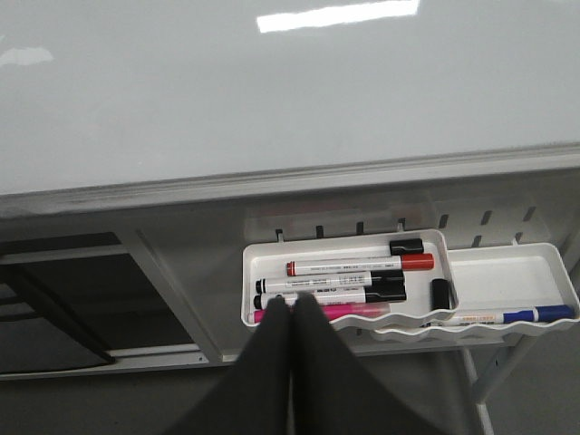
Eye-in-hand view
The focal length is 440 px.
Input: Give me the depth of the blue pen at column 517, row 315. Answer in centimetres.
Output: 42.7 cm
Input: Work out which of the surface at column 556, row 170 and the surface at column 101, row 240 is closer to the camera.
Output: the surface at column 556, row 170
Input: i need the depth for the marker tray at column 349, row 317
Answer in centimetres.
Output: 39.6 cm
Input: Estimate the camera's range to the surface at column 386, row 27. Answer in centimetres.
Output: 28.1 cm
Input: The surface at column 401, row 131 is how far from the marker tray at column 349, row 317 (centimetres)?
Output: 17.7 cm
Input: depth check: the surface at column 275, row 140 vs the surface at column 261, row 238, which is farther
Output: the surface at column 261, row 238
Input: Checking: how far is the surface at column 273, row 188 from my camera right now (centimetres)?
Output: 31.9 cm
